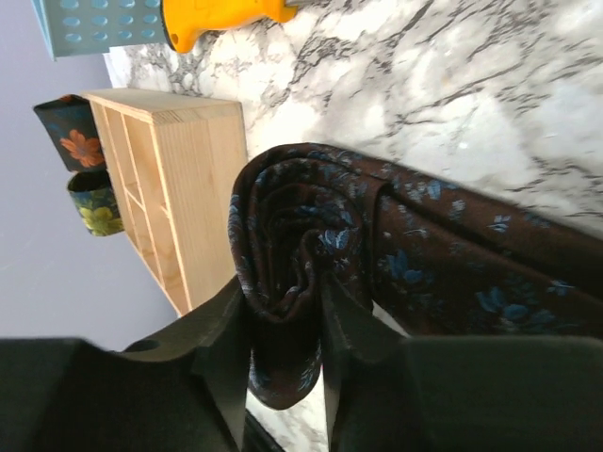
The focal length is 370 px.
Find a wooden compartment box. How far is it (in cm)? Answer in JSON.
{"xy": [174, 148], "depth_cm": 20.7}
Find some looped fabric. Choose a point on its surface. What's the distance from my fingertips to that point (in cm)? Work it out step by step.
Where the fingertips would meet: at (287, 277), depth ≈ 14.9 cm
Looped fabric: at (455, 261), depth ≈ 11.8 cm
Ahead = object depth − fingertip depth = 11.8 − 14.9 = -3.1 cm
Right of the fingertips ≈ 5.5 cm
Down from the fingertips ≈ -0.9 cm
Straight-line distance = √(ahead² + right² + down²) = √((-3.1)² + 5.5² + (-0.9)²) = 6.4 cm
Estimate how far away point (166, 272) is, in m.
0.311
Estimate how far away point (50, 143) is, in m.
0.531
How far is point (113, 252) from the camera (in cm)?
59.0
